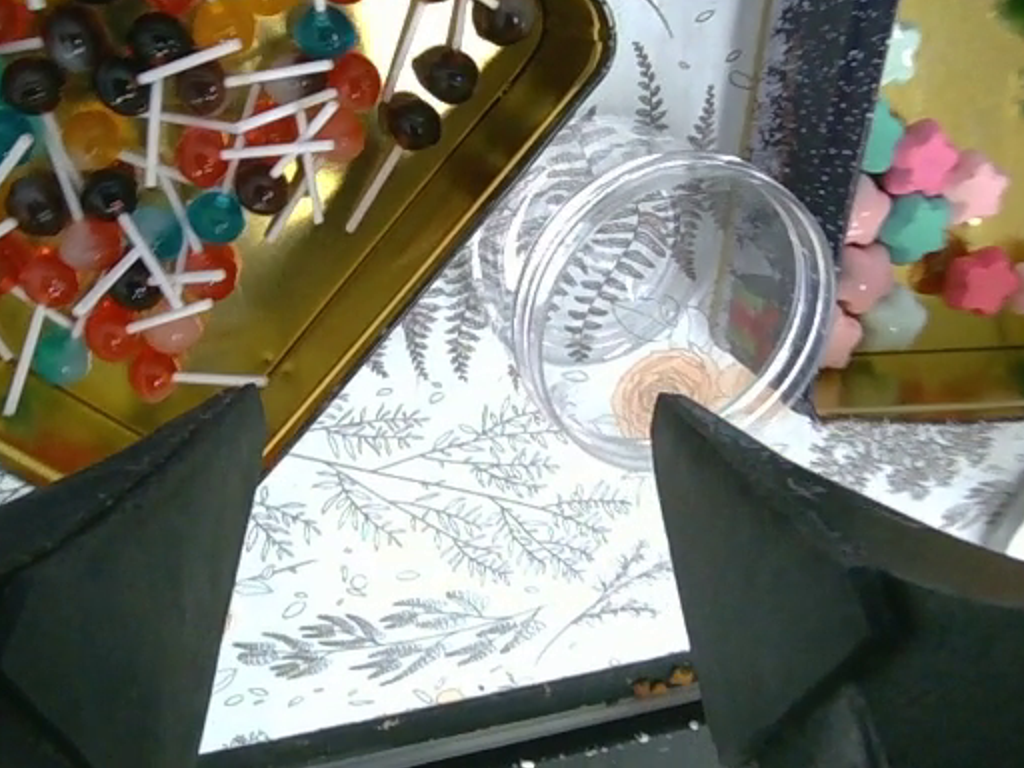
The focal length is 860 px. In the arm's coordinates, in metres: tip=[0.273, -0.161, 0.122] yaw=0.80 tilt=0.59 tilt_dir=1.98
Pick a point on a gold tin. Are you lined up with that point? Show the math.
Gold tin: pixel (331, 283)
Where the gripper would land: (382, 288)
Error right in the picture ≈ -0.009 m
Error up in the picture ≈ -0.009 m
Picture right, in the arm's axes = (cos(yaw), sin(yaw)) = (cos(0.80), sin(0.80)) = (0.697, 0.717)
Picture up, in the arm's axes = (-sin(yaw), cos(yaw)) = (-0.717, 0.697)
Move = error right × picture right + error up × picture up = -0.009 × (0.697, 0.717) + (-0.009) × (-0.717, 0.697) = (0.000, -0.013) m
Target = tip + move = (0.273, -0.161) + (0.000, -0.013) = (0.273, -0.174) m
Distance to move = √(0.000² + (-0.013)²) = 0.013 m
Lined up (within 0.02 m)? 0.013 < 0.02, so yes
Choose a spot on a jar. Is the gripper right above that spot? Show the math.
Jar: pixel (655, 263)
Where the gripper would land: (382, 288)
Error right in the picture ≈ 0.092 m
Error up in the picture ≈ -0.011 m, after correcting for the viewing angle (in raw pixels, the point is above the landing spot)
Picture right, in the arm's axes = (cos(yaw), sin(yaw)) = (cos(0.80), sin(0.80)) = (0.697, 0.717)
Picture up, in the arm's axes = (-sin(yaw), cos(yaw)) = (-0.717, 0.697)
Move = error right × picture right + error up × picture up = 0.092 × (0.697, 0.717) + (-0.011) × (-0.717, 0.697) = (0.072, 0.058) m
Target = tip + move = (0.273, -0.161) + (0.072, 0.058) = (0.345, -0.103) m
Distance to move = √(0.072² + 0.058²) = 0.092 m
Lined up (within 0.02 m)? 0.092 ≥ 0.02, so no
